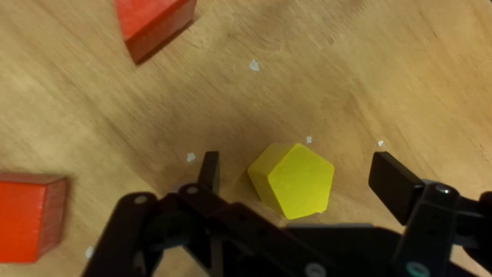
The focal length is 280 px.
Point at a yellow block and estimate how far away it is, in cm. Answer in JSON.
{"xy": [300, 181], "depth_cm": 16.5}
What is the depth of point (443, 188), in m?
0.117
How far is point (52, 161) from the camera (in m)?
0.170
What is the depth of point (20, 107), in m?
0.167
